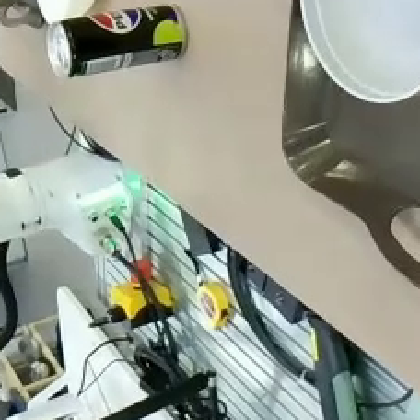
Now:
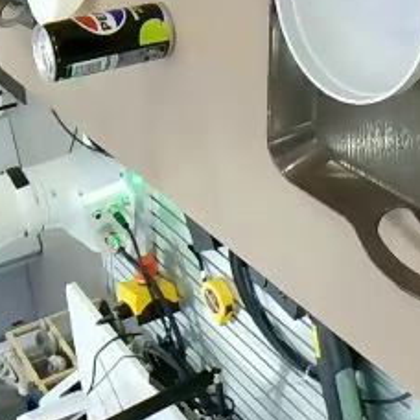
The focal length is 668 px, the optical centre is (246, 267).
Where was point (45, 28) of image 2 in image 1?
[60, 24]
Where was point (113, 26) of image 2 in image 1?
[128, 25]
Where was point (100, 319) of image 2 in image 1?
[92, 322]
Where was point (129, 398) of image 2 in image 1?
[118, 403]
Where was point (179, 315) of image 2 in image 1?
[172, 320]
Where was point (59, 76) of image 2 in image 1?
[74, 72]
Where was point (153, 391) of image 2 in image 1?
[143, 395]
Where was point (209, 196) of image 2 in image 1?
[216, 195]
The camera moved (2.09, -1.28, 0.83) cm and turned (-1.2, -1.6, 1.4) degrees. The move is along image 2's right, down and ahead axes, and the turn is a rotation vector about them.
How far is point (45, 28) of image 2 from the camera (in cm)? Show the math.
In image 1: (60, 24)
Lens distortion: too large to triangulate
Depth by eye ≈ 51.2 cm
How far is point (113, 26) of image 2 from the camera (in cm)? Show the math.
In image 1: (128, 25)
Lens distortion: too large to triangulate
Depth by eye ≈ 53.5 cm
